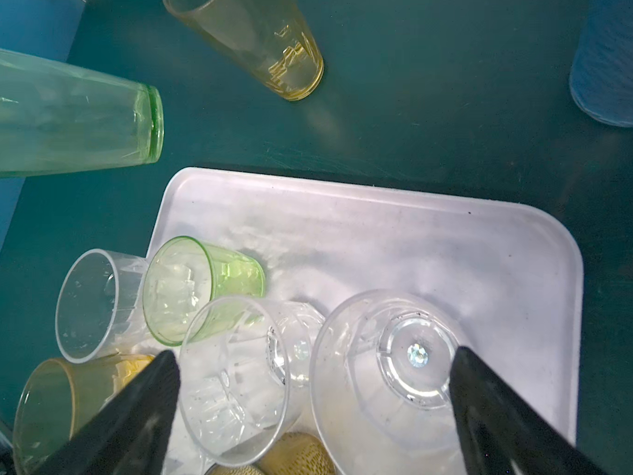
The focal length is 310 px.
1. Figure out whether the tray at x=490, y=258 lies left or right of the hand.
right
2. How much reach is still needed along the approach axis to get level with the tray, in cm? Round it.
11cm
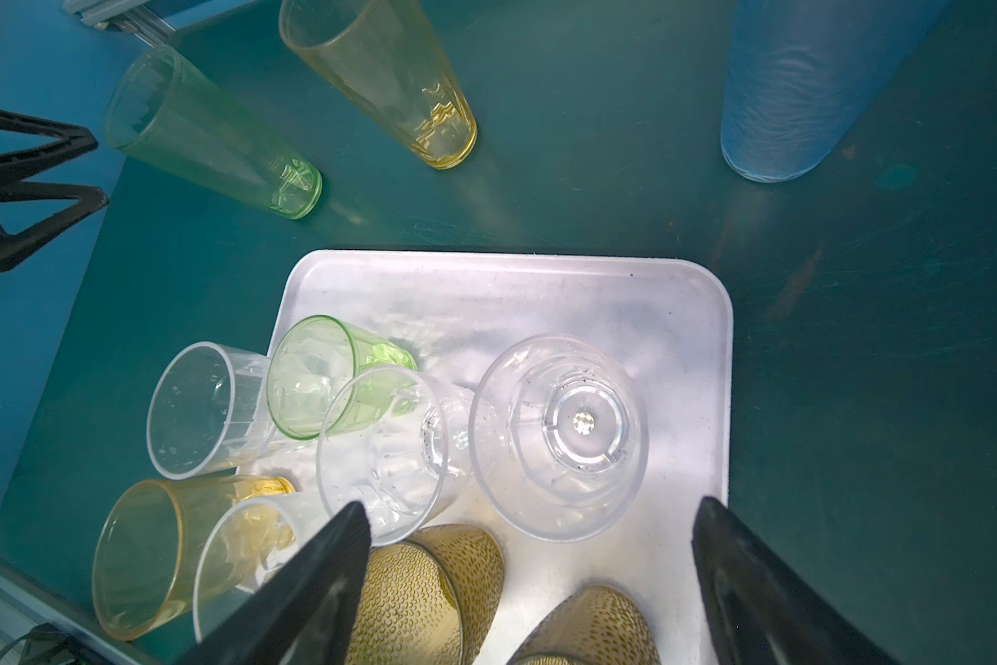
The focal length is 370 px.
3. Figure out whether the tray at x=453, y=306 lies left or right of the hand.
left
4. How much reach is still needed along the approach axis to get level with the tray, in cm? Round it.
21cm
